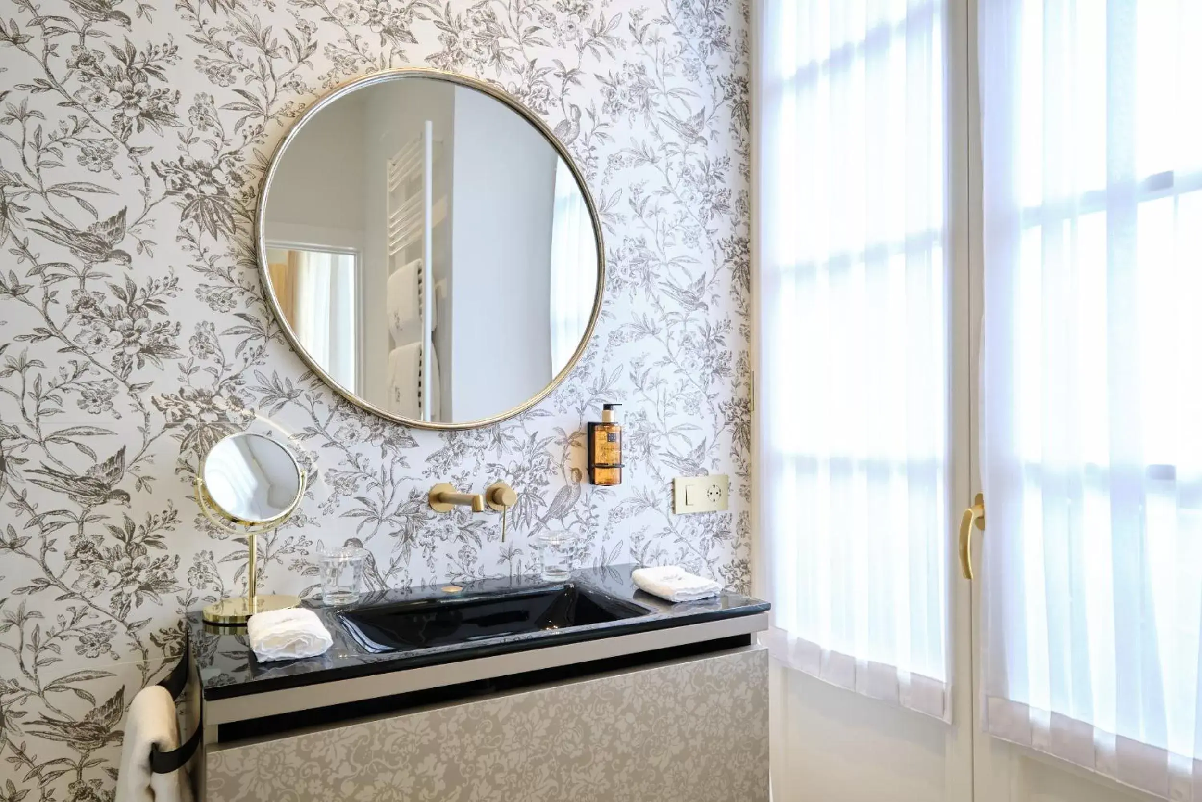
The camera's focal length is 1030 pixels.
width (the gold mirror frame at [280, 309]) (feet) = 2.5
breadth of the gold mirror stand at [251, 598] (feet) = 0.6
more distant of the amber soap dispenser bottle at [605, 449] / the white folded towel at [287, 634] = amber soap dispenser bottle
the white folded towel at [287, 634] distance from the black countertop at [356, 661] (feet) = 0.4
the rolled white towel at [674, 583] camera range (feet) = 6.8
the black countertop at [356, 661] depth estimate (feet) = 5.4
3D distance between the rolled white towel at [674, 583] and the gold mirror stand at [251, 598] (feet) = 2.7
